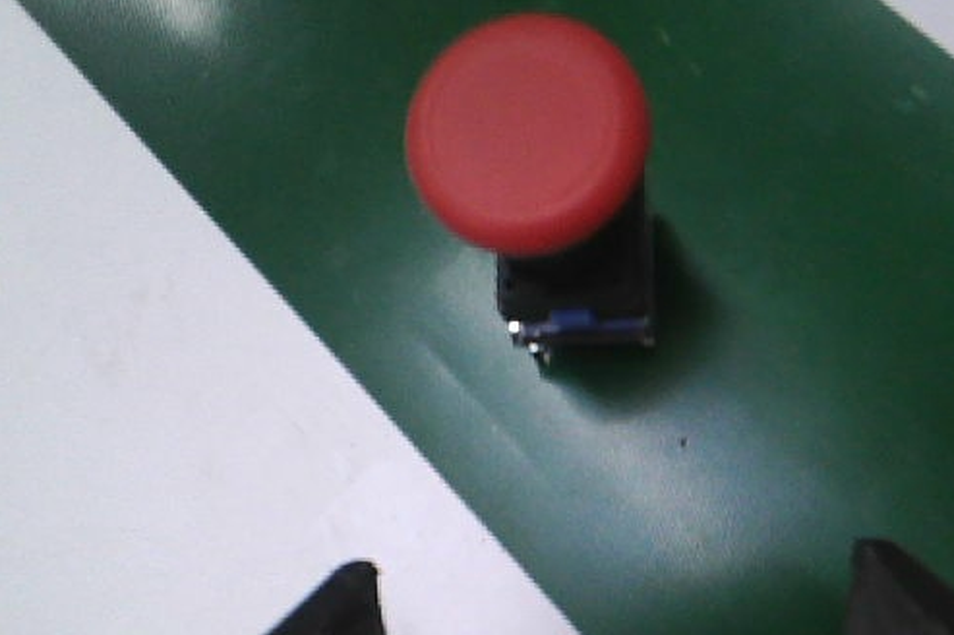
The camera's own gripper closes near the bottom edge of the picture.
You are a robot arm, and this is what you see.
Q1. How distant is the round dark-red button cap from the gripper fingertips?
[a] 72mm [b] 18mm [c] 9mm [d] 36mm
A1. a

